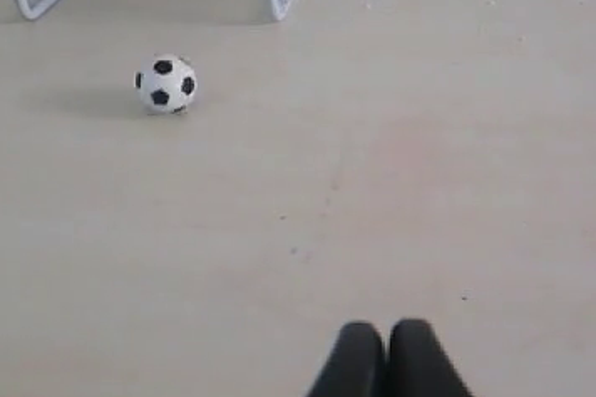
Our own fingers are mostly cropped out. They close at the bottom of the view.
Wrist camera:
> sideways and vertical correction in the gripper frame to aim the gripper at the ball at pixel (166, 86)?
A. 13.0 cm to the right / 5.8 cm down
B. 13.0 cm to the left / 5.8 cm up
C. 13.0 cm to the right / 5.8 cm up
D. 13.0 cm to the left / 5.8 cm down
D
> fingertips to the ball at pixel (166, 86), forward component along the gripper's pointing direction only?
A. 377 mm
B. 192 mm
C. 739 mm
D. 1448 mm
A
